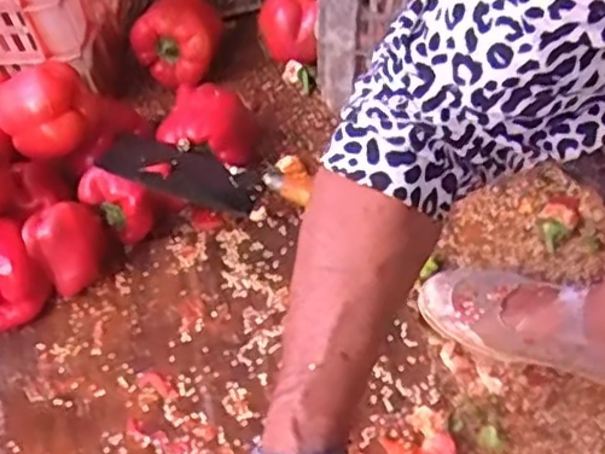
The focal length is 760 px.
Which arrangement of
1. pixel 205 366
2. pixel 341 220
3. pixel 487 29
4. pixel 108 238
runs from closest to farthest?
pixel 487 29, pixel 341 220, pixel 205 366, pixel 108 238

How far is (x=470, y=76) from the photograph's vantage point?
0.348m

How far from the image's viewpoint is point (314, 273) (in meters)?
0.381

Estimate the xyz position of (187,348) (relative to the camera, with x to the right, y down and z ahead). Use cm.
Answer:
(-10.2, 10.8, 67.1)

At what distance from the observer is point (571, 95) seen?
35.5 cm

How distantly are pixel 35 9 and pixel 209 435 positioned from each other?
48.5cm

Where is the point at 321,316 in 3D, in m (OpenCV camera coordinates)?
(0.009, 0.044, 0.371)

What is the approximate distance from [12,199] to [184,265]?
168 mm

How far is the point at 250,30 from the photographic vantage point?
1073mm

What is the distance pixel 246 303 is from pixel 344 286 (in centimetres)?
34.0

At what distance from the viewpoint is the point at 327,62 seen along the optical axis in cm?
83.9

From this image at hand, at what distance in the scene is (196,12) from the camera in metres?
0.929

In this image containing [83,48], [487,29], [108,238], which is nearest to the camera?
[487,29]

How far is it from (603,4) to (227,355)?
18.09 inches

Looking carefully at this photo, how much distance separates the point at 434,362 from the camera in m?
0.652

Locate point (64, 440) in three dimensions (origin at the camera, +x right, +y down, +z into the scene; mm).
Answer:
(-191, 172, 611)

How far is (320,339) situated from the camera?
366mm

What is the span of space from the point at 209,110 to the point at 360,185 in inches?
17.13

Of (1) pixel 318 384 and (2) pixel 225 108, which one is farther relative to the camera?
(2) pixel 225 108

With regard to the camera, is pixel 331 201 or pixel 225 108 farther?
pixel 225 108

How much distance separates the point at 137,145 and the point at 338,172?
419 millimetres

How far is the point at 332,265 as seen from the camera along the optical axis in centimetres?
37.9

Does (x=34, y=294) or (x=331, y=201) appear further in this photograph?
(x=34, y=294)
